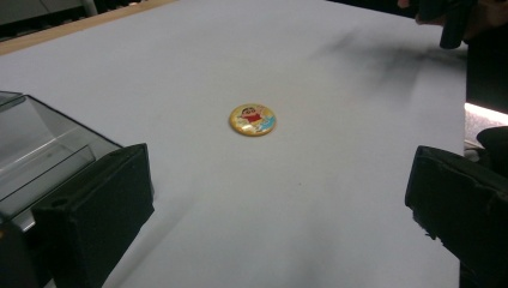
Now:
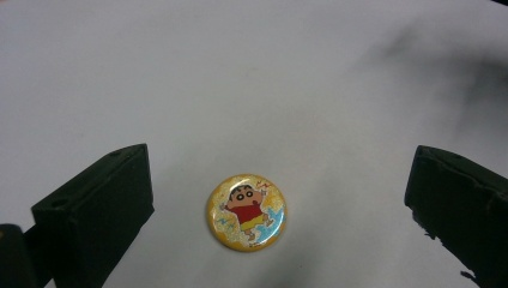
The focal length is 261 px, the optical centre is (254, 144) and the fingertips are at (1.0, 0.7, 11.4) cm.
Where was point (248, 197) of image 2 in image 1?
[253, 112]
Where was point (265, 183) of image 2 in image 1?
[261, 106]
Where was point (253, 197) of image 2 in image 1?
[255, 112]
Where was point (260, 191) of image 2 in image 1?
[259, 109]
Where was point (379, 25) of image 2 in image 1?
[328, 33]
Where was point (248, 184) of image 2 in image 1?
[252, 107]
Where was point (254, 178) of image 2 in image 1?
[255, 104]
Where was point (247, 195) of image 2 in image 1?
[252, 111]
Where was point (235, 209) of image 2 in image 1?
[246, 117]
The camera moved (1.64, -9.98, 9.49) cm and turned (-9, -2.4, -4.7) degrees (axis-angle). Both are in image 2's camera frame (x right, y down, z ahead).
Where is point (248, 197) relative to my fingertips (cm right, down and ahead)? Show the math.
In image 1: (253, 112)
Lens distortion: small
With the camera's turn undone = (253, 112) rotated by (9, 2.4, 4.7) degrees = (269, 70)
Shift in y = 70 - 197 = -127 px
Pixels from centre = 70 - 144 = -74 px
Depth = (focal length × move down - pixels from centre × move ahead) / shift = (261 × (-9.98) - (-74) × 9.49) / (-127) = (-2604.78 - (-702.26)) / (-127) = -1902.52 / (-127) = 15.0 cm
Right of the camera = (x - centre x) × depth / focal length = (248 - 254) × 15.0 / 261 = -0.3 cm
Down from the camera = (y - centre y) × depth / focal length = (197 - 144) × 15.0 / 261 = 3.0 cm
Offset = (right, down, depth) - fingertips = (-0.3, 3.0, 15.0) - (1.0, 0.7, 11.4) = (-1.3, 2.3, 3.6) cm
Between the fingers? no
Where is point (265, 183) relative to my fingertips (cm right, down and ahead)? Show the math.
In image 1: (261, 106)
Lens distortion: small
With the camera's turn undone = (261, 106) rotated by (9, 2.4, 4.7) degrees = (277, 64)
Shift in y = 64 - 183 = -119 px
Pixels from centre = 64 - 144 = -80 px
Depth = (focal length × move down - pixels from centre × move ahead) / shift = (261 × (-9.98) - (-80) × 9.49) / (-119) = (-2604.78 - (-759.2)) / (-119) = -1845.58 / (-119) = 15.5 cm
Right of the camera = (x - centre x) × depth / focal length = (265 - 254) × 15.5 / 261 = 0.7 cm
Down from the camera = (y - centre y) × depth / focal length = (183 - 144) × 15.5 / 261 = 2.3 cm
Offset = (right, down, depth) - fingertips = (0.7, 2.3, 15.5) - (1.0, 0.7, 11.4) = (-0.3, 1.6, 4.1) cm
Between the fingers? no
